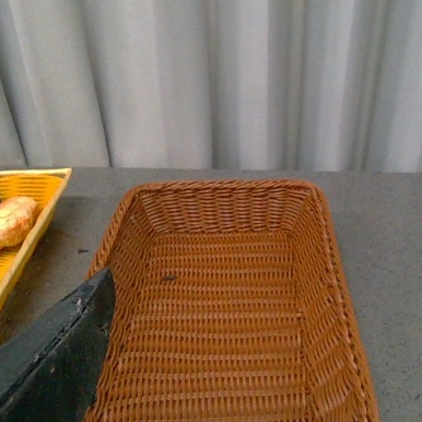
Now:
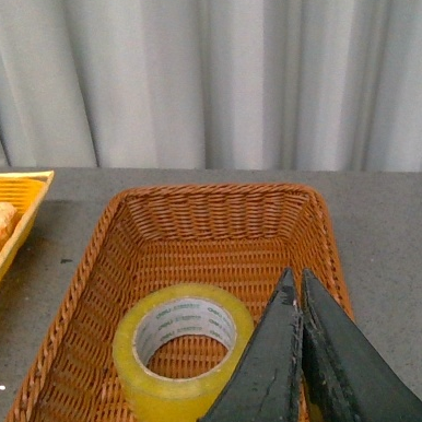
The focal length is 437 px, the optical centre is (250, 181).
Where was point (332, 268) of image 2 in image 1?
[331, 254]
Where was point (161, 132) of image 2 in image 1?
[171, 133]
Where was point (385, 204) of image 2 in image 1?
[383, 202]
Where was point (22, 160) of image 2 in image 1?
[39, 159]
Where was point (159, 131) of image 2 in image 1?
[169, 132]
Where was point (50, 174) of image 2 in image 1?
[68, 171]
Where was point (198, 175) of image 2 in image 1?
[205, 174]
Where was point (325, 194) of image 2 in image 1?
[325, 191]
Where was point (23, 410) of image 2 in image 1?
hidden
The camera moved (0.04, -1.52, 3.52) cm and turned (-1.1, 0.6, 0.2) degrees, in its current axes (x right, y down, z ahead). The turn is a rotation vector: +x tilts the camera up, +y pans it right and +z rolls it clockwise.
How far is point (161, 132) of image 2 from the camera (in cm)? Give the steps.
In image 1: (171, 133)
Lens distortion: small
Without the rotation = (171, 133) rotated by (1.1, -0.6, -0.2) degrees = (166, 125)
Shift in y = 125 - 132 = -7 px, too small to triangulate
Estimated depth ~ 64.7 cm
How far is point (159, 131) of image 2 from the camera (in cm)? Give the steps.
In image 1: (169, 132)
Lens distortion: small
Without the rotation = (169, 132) rotated by (1.1, -0.6, -0.2) degrees = (164, 124)
Shift in y = 124 - 131 = -7 px, too small to triangulate
Estimated depth ~ 64.6 cm
